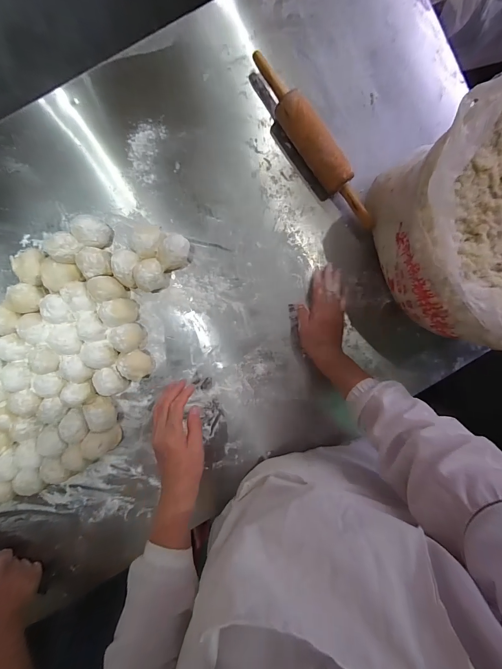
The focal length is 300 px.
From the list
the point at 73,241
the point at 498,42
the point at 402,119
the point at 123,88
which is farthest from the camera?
the point at 123,88

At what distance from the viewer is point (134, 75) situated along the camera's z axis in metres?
1.405

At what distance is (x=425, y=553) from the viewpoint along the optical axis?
22.6 centimetres

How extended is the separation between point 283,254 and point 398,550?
45.4 cm

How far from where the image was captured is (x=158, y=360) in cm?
55.2

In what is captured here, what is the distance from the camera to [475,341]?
1.376 ft

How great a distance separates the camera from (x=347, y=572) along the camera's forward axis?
0.744 ft

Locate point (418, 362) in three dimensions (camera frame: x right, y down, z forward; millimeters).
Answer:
(341, 57, 606)

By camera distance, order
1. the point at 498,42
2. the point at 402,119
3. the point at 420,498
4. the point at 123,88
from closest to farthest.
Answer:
the point at 420,498, the point at 402,119, the point at 498,42, the point at 123,88

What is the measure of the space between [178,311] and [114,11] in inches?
60.58

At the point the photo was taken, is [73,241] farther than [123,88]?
No

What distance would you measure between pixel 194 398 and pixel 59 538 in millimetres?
383

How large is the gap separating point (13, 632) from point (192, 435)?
0.491 m

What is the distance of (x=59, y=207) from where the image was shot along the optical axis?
0.518 meters

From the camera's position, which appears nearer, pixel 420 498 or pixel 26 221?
pixel 420 498

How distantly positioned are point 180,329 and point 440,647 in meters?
0.487

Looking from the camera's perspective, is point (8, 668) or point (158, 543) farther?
point (8, 668)

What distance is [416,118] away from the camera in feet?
1.778

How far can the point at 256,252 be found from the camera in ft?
1.796

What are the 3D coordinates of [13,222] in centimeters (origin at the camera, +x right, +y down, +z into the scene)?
(-41.3, -19.4, 51.9)

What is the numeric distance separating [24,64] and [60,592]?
1823mm

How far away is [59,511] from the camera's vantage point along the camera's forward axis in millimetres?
577

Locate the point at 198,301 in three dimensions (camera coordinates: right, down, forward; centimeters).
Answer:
(-9.6, -6.1, 54.5)
